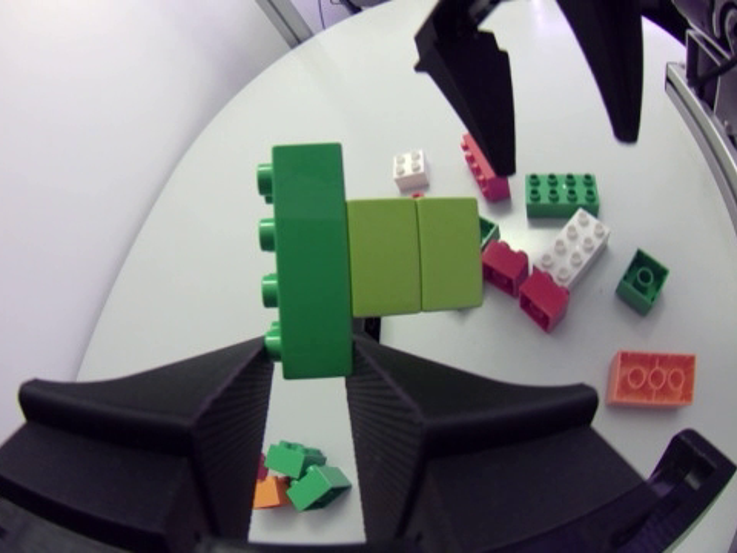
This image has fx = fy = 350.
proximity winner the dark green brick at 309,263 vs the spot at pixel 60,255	the dark green brick at 309,263
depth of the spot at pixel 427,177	13 inches
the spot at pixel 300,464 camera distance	8 inches
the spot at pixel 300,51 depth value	27 inches
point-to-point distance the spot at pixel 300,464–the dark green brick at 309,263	7 inches
